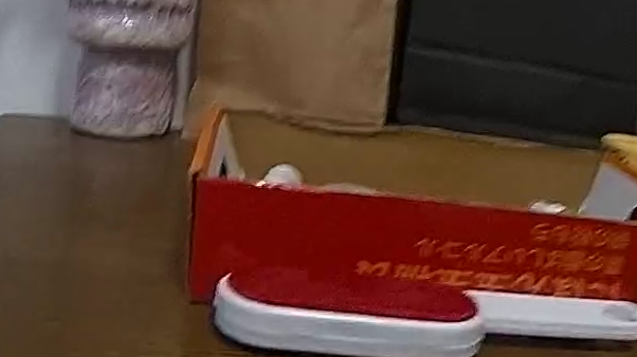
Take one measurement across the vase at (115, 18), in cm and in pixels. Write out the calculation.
Real size: about 12.6 cm
Edge pixels: (69, 14), (192, 25)
Size in the image = sqrt((192 - 69)^2 + (25 - 14)^2) = 123 px
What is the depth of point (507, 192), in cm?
64.4
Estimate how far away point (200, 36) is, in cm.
82.4
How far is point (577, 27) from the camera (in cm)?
74.2
